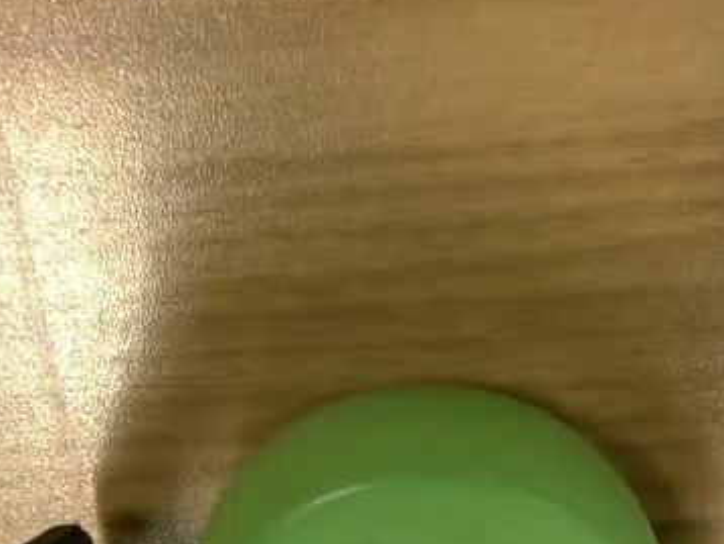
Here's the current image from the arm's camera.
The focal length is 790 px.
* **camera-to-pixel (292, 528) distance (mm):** 77
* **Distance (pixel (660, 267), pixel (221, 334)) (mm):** 51
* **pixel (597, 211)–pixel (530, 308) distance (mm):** 13
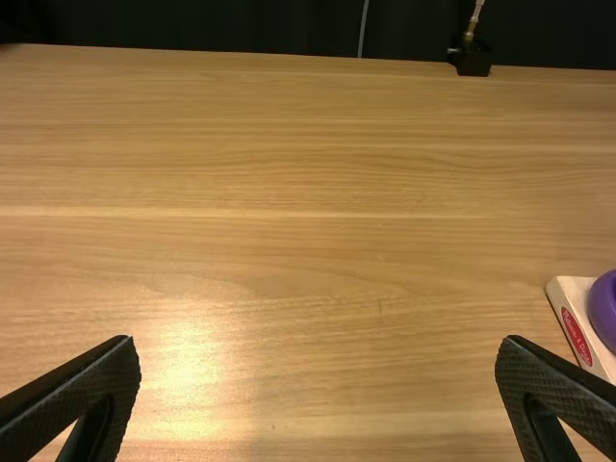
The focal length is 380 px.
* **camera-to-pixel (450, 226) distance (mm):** 311
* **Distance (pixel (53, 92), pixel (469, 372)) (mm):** 511
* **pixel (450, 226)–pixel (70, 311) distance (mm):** 282
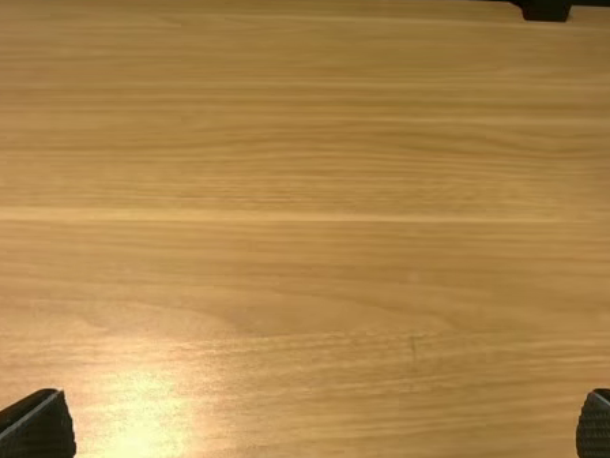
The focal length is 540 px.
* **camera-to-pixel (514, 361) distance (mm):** 244
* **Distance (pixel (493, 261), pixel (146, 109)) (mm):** 260
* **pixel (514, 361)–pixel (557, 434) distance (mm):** 36
